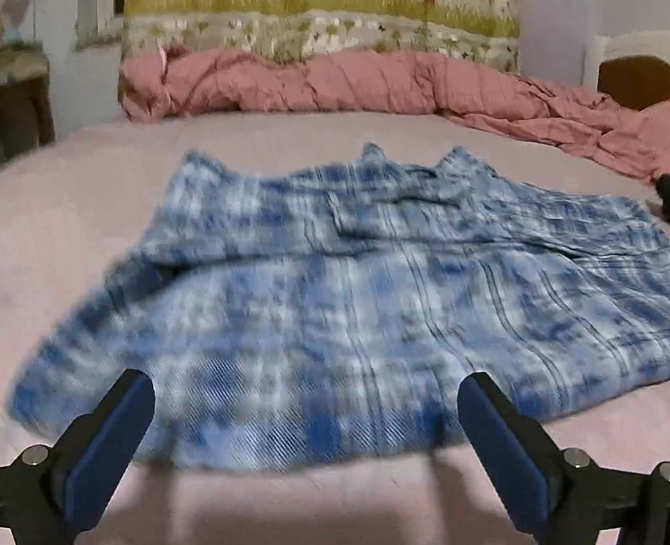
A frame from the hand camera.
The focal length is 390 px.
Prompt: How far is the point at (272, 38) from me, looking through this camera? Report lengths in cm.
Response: 119.2cm

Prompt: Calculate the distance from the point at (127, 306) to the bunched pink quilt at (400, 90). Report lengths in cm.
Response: 108.0cm

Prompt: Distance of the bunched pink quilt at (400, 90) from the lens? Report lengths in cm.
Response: 105.2cm

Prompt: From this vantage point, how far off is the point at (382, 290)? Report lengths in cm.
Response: 21.4cm

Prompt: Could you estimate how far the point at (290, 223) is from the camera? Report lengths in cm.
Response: 29.5cm

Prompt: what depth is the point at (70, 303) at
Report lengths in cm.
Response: 21.0cm

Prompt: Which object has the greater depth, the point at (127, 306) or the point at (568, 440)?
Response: the point at (127, 306)

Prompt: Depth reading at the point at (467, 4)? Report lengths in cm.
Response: 113.3cm

